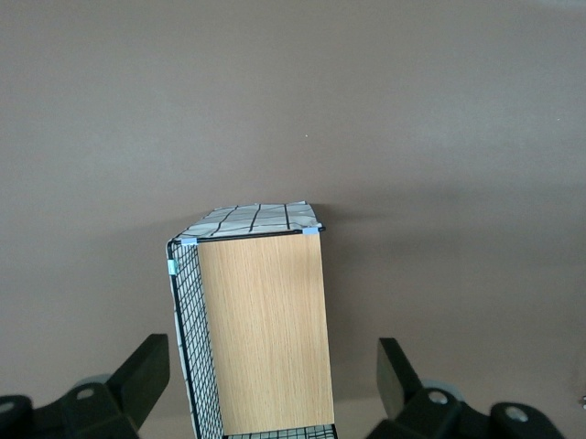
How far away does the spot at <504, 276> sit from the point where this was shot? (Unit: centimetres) Roughly 58.9 centimetres.
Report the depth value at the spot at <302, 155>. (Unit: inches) Roughly 21.6 inches.
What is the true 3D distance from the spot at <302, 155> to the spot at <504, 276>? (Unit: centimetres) Roughly 39.1 centimetres.
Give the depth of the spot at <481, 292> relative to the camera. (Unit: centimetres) Roughly 59.2 centimetres.
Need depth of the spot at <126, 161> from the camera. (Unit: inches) Roughly 21.3 inches.
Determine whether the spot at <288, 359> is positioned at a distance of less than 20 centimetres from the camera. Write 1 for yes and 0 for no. 0
